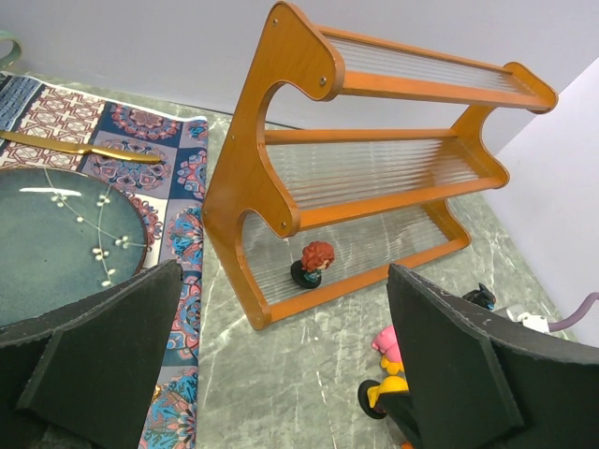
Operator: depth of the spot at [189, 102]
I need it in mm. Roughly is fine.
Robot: 672
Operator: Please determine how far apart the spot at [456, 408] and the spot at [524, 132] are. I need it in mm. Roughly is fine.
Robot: 1013
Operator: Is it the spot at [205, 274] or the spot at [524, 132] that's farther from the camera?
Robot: spot at [524, 132]
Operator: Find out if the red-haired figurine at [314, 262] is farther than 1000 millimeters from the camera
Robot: No
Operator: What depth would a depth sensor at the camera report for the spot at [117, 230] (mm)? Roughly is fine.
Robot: 441
